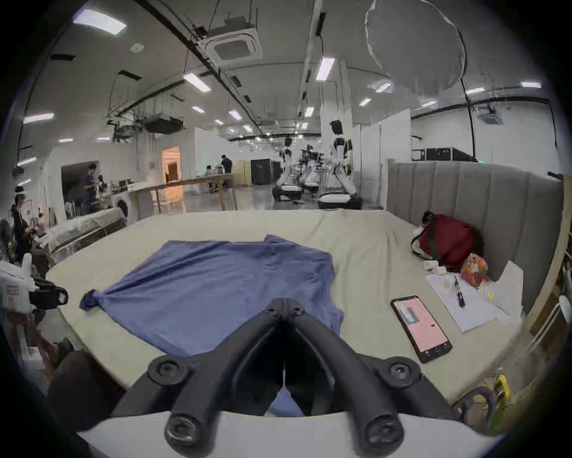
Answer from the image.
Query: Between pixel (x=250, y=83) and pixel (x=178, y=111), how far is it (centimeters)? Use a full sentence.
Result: In the real scene, pixel (x=178, y=111) and pixel (x=250, y=83) are separated by 385.7 centimeters, point to point.
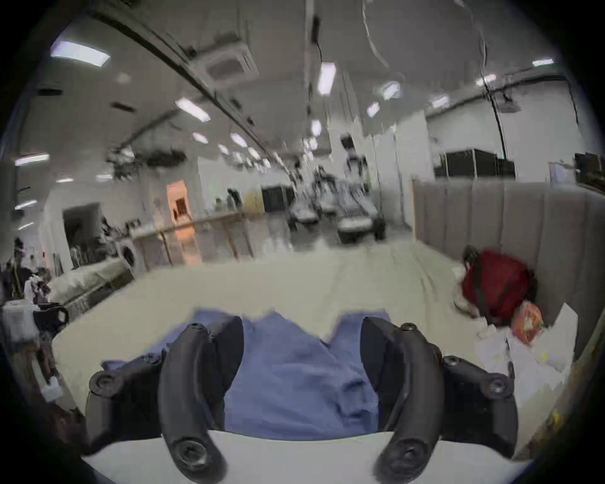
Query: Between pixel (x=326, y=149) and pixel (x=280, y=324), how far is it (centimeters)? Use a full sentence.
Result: In the real scene, pixel (x=280, y=324) and pixel (x=326, y=149) are separated by 843.2 centimeters, point to point.
